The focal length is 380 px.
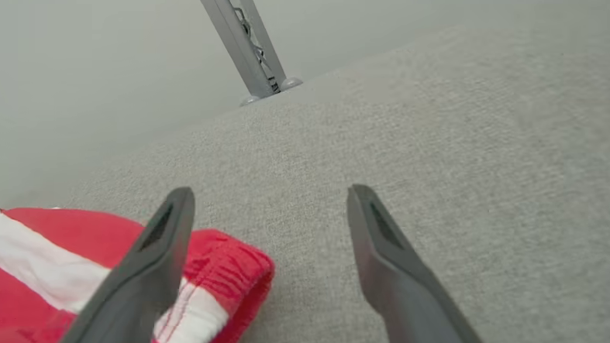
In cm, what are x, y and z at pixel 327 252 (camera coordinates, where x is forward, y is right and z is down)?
(17.0, 0.9, 3.5)

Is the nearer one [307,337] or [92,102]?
[307,337]

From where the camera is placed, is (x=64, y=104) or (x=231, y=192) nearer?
(x=231, y=192)

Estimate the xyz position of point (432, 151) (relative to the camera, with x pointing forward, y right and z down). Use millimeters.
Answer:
(197, 63, -10)

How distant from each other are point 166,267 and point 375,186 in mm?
127

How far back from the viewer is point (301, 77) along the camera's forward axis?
62.2 centimetres

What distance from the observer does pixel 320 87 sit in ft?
1.010

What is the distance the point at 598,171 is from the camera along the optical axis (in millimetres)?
158

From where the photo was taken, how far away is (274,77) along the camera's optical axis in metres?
0.622

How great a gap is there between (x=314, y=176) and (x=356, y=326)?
8.8cm

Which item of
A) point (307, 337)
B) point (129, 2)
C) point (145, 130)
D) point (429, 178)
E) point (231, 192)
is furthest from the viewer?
point (145, 130)

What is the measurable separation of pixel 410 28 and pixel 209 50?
0.992 feet

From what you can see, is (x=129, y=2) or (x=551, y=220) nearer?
(x=551, y=220)

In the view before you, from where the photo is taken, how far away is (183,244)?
90 millimetres

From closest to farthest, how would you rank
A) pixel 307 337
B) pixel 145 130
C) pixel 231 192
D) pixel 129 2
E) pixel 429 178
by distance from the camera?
pixel 307 337 < pixel 429 178 < pixel 231 192 < pixel 129 2 < pixel 145 130

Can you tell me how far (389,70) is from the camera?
0.286m

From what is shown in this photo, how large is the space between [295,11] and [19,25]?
0.405 meters

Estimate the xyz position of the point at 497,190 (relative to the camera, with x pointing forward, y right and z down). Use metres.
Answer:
(0.167, 0.079, 0.008)

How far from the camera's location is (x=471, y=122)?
8.01 inches

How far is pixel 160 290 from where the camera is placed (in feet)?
0.261

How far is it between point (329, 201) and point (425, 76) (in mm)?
122

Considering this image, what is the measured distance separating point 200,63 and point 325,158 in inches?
17.13

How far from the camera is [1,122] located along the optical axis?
1.961 ft
